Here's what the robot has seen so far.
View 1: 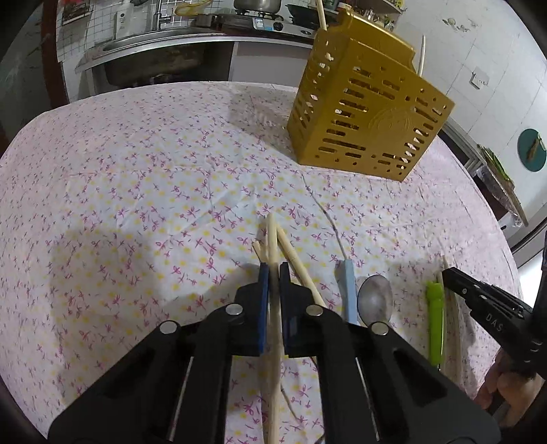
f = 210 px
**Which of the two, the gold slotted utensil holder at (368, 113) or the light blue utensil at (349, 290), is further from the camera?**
The gold slotted utensil holder

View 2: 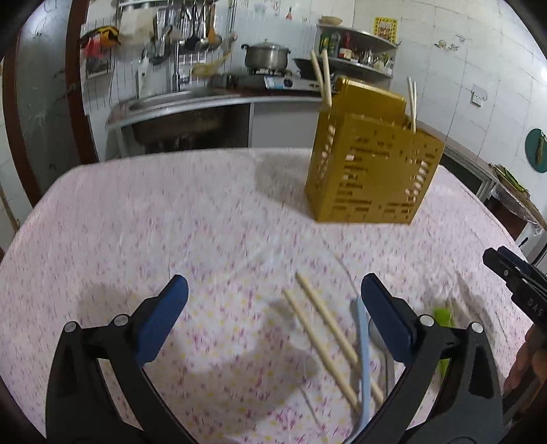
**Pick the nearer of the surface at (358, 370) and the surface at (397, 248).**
The surface at (358, 370)

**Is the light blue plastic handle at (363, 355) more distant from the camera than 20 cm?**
No

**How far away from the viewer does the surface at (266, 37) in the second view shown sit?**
109.2 cm

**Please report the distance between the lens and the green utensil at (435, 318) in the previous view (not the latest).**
12.6 cm

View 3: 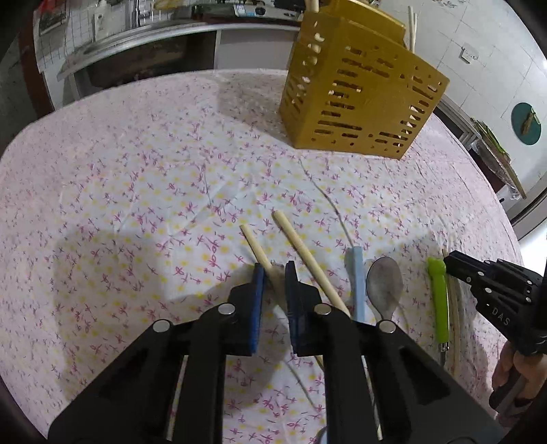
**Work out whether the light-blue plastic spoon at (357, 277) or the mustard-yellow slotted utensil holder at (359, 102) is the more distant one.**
The mustard-yellow slotted utensil holder

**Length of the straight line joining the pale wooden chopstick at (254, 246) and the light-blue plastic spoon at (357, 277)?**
7.1 cm

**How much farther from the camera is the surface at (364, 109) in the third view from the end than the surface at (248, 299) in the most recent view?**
7.0 cm

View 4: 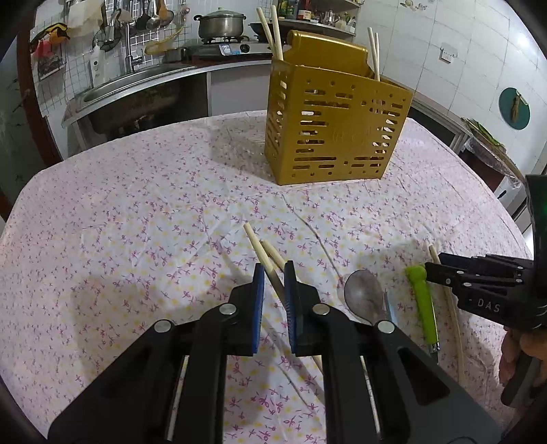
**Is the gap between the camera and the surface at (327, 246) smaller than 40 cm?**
Yes

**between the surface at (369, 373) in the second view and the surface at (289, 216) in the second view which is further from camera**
The surface at (289, 216) in the second view

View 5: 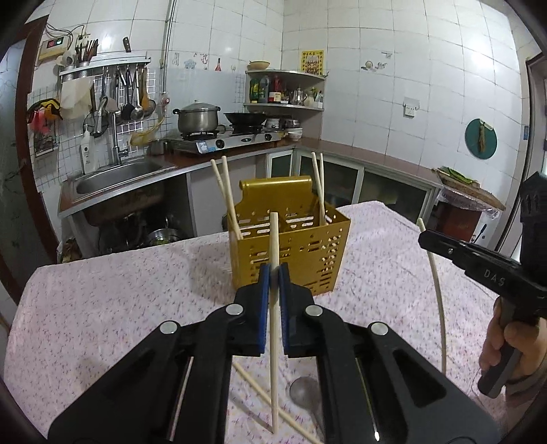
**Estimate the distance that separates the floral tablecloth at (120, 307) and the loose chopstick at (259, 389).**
23.4 cm

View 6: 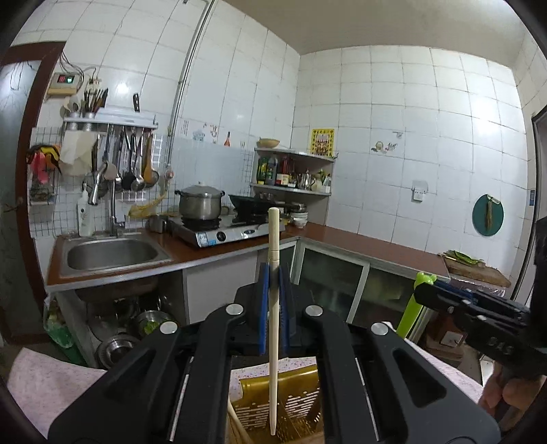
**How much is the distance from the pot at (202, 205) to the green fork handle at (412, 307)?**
104.3 cm

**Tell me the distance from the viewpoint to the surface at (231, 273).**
113.4 cm

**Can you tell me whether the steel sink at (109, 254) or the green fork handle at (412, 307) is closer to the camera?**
The green fork handle

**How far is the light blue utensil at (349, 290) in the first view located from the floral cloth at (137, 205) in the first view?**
16.1 cm

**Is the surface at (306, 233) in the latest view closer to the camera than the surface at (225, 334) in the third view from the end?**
No

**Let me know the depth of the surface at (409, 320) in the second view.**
6.4 cm

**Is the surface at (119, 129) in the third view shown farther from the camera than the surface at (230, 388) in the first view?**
Yes

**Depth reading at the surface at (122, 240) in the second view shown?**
18.6 cm

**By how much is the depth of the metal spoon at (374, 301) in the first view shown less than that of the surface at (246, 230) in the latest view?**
105.4 cm

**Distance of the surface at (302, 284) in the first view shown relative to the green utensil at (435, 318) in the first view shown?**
12.9 cm

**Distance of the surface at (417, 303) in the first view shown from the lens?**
13.9 cm

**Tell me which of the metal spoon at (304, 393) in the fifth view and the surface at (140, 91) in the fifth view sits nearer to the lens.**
The metal spoon at (304, 393) in the fifth view

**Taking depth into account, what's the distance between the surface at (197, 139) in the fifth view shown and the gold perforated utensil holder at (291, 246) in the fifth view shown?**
104.5 cm

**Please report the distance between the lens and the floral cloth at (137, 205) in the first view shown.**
13.2 cm

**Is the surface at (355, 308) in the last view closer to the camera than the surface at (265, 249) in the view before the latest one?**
No

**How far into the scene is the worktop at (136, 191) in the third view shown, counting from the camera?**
13.3 cm

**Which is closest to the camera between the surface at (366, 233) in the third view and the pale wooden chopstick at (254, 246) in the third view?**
The pale wooden chopstick at (254, 246) in the third view

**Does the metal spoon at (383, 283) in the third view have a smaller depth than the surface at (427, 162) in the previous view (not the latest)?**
Yes

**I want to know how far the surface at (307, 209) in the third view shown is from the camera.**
15.4 cm

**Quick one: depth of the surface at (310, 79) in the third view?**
14.2 cm

